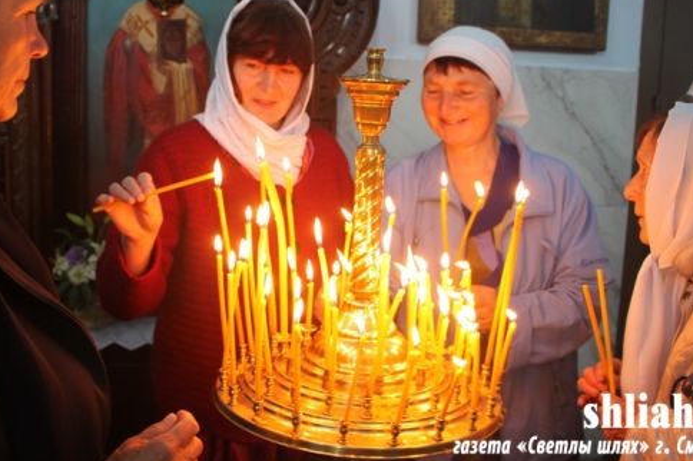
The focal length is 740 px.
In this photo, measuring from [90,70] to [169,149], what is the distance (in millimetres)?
1198

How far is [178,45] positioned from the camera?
10.0 feet

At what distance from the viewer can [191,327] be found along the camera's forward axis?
2.08 metres

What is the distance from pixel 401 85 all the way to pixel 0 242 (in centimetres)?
75

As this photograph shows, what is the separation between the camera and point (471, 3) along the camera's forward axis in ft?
11.0

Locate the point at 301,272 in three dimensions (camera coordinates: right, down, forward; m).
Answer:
(-0.13, 0.12, 2.11)

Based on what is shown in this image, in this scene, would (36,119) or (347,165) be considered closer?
(347,165)

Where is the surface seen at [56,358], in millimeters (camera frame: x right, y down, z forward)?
(-450, 199, 1128)

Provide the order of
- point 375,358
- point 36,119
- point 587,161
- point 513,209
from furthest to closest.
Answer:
point 587,161 → point 36,119 → point 513,209 → point 375,358

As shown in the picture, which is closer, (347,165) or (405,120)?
(347,165)

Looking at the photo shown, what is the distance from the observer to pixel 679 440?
1507 mm

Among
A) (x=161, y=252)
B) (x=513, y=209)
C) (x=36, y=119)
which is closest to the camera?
(x=161, y=252)

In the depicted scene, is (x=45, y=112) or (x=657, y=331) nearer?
(x=657, y=331)

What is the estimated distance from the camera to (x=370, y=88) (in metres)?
1.31

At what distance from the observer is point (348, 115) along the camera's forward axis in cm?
330

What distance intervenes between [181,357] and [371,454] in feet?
3.60

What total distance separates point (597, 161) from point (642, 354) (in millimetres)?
2055

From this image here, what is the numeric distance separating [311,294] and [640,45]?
2.98m

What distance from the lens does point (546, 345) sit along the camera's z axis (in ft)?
7.31

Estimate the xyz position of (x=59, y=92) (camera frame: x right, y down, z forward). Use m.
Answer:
(-1.22, -0.58, 3.03)

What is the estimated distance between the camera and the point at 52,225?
3.10m

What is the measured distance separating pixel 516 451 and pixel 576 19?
2106 millimetres

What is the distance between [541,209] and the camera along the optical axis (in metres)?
2.31
